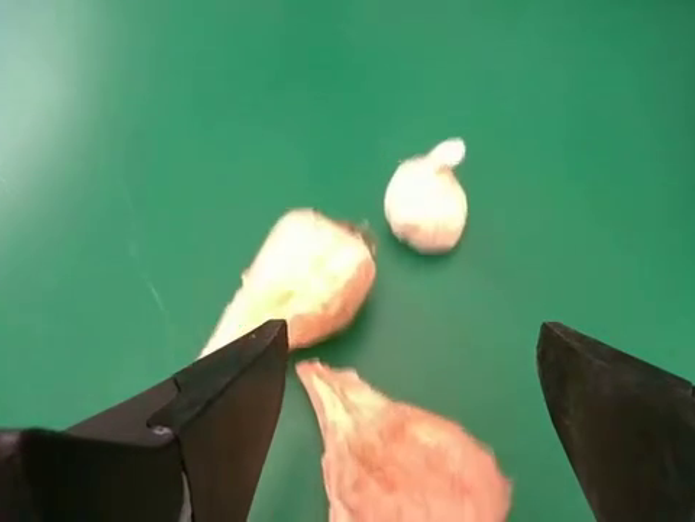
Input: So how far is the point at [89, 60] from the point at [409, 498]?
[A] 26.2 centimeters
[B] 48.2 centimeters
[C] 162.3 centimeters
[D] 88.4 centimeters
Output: A
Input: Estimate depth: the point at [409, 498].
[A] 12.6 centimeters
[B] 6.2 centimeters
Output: A
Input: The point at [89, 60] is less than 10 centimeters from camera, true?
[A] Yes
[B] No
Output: B
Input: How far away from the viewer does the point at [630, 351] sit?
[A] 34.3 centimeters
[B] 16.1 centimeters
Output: B
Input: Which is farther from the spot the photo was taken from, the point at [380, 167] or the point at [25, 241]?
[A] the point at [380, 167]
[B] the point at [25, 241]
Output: A
